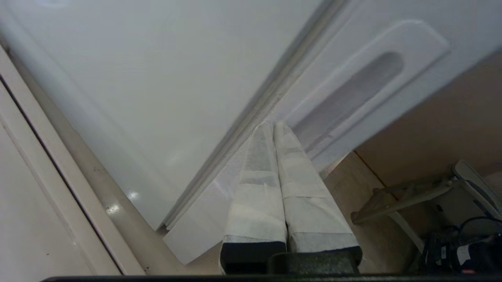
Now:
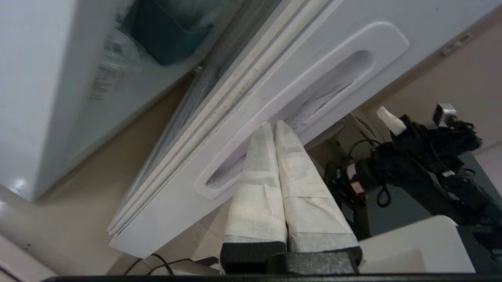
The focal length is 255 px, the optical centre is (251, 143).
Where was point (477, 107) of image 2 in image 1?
out of view
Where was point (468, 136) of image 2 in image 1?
out of view
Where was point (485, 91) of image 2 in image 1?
out of view
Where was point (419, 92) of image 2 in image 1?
out of view
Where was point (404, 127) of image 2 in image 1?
out of view
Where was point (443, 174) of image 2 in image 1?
out of view
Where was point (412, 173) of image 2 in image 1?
out of view
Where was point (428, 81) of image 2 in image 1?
out of view
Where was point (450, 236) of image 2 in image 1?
out of view
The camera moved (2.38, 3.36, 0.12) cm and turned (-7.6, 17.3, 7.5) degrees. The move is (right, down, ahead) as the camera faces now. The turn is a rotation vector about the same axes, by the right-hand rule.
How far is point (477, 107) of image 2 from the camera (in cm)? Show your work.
Same point in image 1: out of view, so can't triangulate
Depth ≈ 116.1 cm
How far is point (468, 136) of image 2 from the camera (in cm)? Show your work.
Same point in image 1: out of view, so can't triangulate
Depth ≈ 49.7 cm
